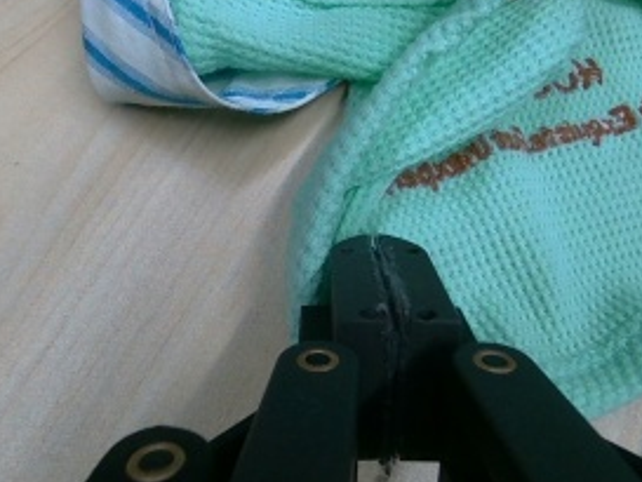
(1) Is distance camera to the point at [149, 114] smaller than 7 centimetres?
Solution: No.
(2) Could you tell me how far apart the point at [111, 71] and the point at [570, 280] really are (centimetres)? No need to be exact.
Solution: 12
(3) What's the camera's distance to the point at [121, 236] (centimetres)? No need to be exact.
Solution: 11
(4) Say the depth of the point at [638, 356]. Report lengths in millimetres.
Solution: 115
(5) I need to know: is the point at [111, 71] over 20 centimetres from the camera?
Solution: No.
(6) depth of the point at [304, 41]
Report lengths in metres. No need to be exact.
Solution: 0.13
